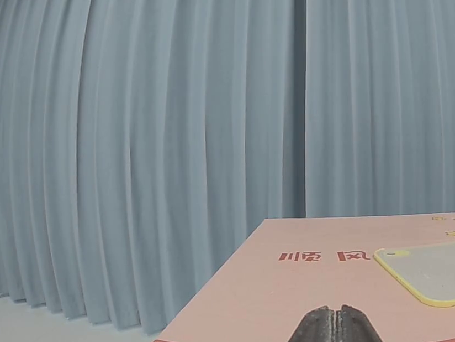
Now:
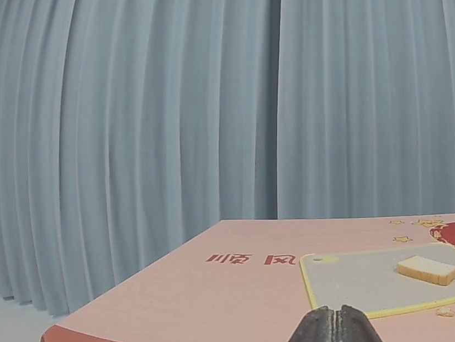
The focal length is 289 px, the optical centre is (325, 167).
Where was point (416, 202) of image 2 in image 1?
[439, 200]
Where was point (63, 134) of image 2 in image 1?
[80, 135]
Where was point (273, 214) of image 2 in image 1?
[307, 213]
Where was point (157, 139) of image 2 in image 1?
[181, 139]
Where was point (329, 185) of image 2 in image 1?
[357, 184]
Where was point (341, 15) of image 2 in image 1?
[365, 16]
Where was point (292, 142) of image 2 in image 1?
[319, 142]
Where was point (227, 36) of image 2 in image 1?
[252, 36]
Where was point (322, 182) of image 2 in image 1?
[349, 181]
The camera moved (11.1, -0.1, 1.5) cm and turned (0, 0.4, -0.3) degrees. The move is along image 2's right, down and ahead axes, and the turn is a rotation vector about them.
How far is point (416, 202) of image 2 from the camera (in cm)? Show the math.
Same point in image 1: (439, 200)
Lens distortion: too large to triangulate
Estimated depth ~ 126.8 cm
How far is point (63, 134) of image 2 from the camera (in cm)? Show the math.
Same point in image 1: (80, 135)
Lens distortion: too large to triangulate
Estimated depth ~ 122.6 cm
